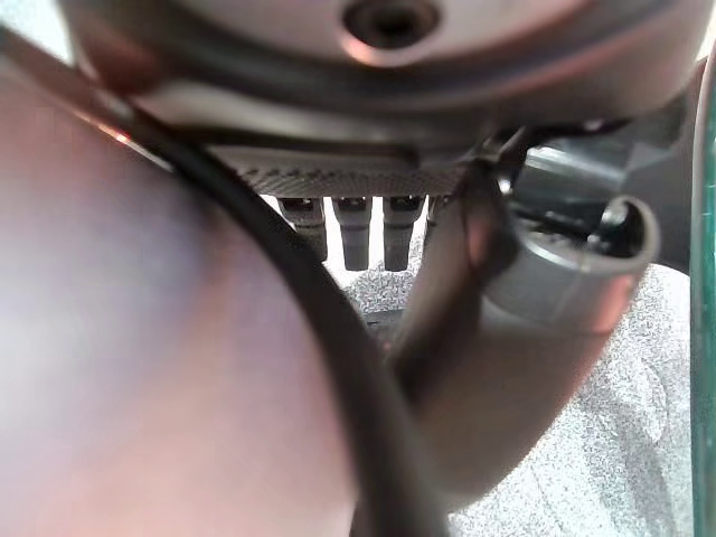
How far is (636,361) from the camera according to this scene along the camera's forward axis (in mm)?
548

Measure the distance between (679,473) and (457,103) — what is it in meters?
0.75

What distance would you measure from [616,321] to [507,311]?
0.078 ft

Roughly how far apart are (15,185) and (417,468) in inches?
4.55

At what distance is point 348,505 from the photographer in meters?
0.08

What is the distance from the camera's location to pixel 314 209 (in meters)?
0.11

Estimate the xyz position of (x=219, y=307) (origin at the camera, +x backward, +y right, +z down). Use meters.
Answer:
(-0.083, -0.038, 0.006)

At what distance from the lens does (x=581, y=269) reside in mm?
52

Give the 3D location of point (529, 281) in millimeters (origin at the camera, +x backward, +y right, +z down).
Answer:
(-55, 25, 0)

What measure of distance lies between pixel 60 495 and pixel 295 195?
0.08 m

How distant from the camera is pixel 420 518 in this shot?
3.43 inches

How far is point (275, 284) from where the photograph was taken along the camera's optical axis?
0.08m

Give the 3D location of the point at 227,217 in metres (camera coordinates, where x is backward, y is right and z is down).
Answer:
(-0.081, -0.035, -0.016)

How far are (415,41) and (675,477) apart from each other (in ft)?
2.49

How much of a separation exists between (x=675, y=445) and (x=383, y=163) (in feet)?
2.39

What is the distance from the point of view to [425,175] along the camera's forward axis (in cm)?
6.9

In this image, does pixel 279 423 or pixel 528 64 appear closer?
pixel 528 64

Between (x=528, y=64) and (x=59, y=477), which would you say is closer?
(x=528, y=64)

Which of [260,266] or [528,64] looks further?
[260,266]

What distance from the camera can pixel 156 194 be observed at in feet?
0.25

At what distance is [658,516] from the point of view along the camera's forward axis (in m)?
0.53
